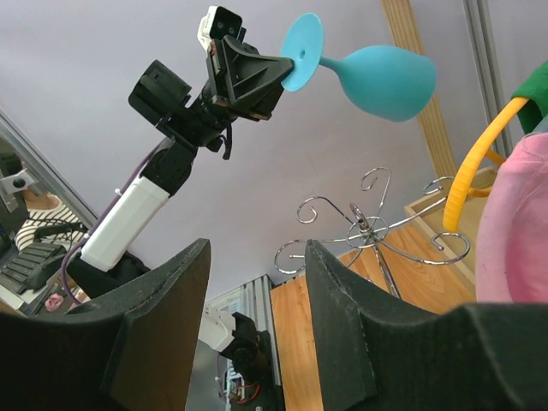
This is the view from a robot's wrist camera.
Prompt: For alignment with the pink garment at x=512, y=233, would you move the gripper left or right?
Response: right

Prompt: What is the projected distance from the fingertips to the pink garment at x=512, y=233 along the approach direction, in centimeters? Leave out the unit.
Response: 5.9

